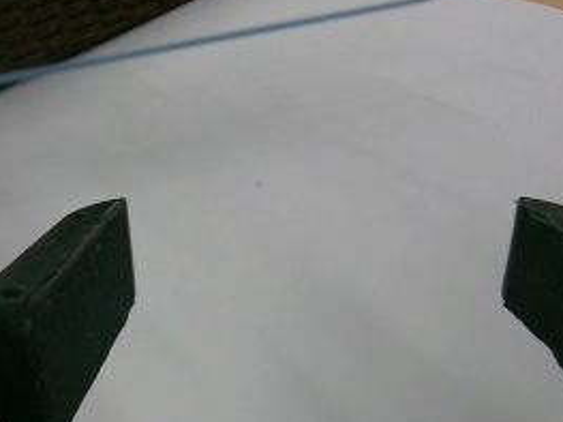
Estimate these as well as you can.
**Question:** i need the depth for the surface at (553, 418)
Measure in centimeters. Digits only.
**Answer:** 17.1

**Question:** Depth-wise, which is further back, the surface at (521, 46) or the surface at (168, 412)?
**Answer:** surface at (521, 46)

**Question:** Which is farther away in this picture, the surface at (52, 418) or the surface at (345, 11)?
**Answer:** surface at (345, 11)

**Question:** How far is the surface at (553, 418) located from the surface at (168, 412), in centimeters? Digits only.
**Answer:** 14.4

